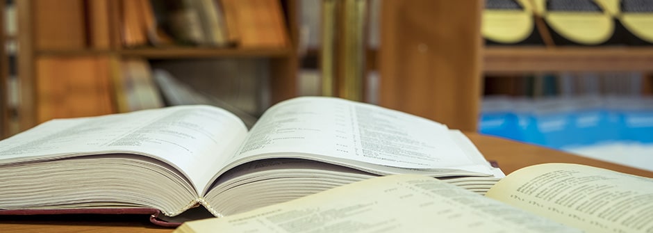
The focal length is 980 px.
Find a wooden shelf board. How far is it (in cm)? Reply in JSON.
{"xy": [175, 51], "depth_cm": 309.7}
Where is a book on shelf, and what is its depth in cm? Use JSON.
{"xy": [137, 87], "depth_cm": 309.3}
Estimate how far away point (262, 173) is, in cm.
169.9
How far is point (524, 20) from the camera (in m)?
2.87
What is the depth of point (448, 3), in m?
2.75
